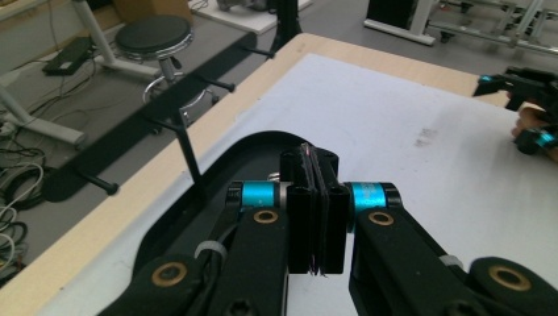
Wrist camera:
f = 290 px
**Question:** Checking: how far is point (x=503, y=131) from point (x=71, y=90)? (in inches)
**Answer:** 81.6 inches.

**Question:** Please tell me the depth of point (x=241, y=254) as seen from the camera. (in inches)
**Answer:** 2.3 inches.

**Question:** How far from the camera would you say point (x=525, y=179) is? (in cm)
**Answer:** 40.4 centimeters.

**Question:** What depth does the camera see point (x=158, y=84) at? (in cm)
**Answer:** 156.6 centimeters.

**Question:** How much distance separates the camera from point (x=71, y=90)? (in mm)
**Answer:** 1708 millimeters.

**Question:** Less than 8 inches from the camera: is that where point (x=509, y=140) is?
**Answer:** No.

